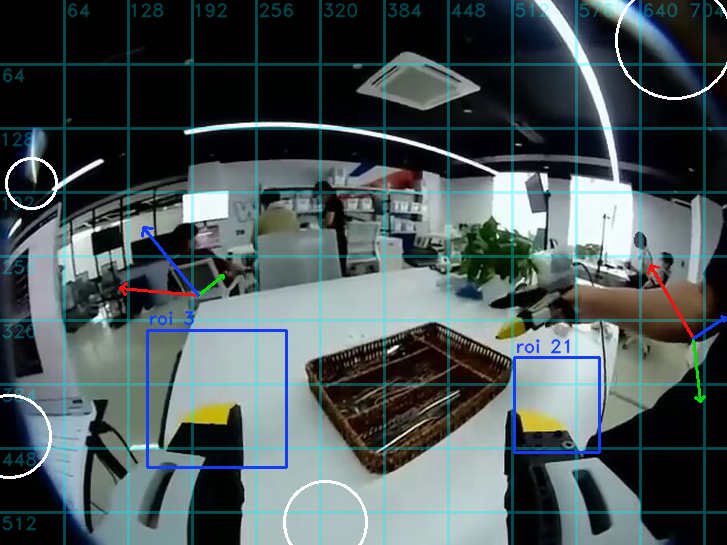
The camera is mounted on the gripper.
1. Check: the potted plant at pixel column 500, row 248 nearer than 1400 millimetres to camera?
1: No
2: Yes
2
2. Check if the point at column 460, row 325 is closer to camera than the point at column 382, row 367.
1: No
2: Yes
1
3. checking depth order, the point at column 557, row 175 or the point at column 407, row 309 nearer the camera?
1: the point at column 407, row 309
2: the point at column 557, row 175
1
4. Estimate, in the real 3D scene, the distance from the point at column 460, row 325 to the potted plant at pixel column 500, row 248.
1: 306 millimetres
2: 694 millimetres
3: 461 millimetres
1
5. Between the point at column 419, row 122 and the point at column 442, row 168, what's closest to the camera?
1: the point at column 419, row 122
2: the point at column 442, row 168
1
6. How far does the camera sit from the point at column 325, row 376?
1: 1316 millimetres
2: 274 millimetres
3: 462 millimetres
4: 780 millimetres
3
